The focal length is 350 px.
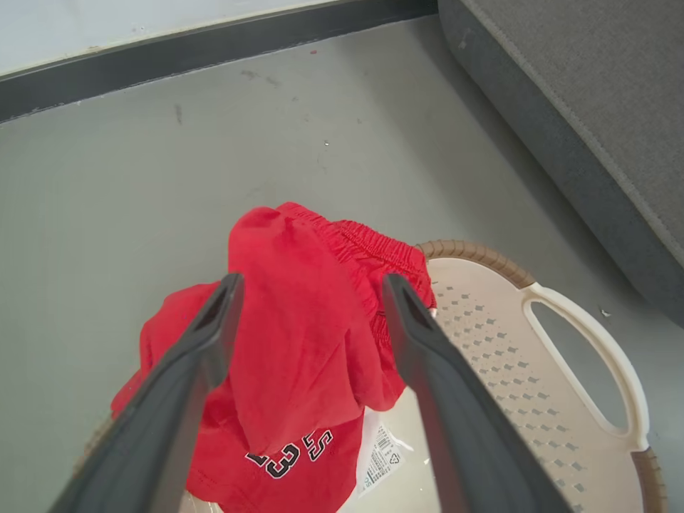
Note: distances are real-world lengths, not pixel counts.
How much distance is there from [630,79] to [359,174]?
257 millimetres

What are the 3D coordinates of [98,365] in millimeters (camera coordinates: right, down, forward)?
(-219, 98, 289)

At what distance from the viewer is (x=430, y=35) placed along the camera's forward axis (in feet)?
1.73

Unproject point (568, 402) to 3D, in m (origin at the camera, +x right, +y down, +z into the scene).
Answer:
(0.159, 0.103, 0.248)

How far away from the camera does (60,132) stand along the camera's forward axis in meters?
0.35

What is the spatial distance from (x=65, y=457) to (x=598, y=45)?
577mm

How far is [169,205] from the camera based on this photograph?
1.165 ft

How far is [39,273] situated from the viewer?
0.30 meters

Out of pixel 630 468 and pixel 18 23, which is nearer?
pixel 630 468

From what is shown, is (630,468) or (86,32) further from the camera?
(86,32)

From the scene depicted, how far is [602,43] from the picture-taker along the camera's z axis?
1.021ft

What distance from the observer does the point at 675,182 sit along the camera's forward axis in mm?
306

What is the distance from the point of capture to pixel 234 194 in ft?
1.23

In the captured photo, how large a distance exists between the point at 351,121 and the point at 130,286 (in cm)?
32.0

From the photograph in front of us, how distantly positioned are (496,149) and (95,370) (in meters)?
0.53

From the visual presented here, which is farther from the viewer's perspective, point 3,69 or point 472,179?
point 472,179

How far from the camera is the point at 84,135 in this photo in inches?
14.07

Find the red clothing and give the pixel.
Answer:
(298, 341)
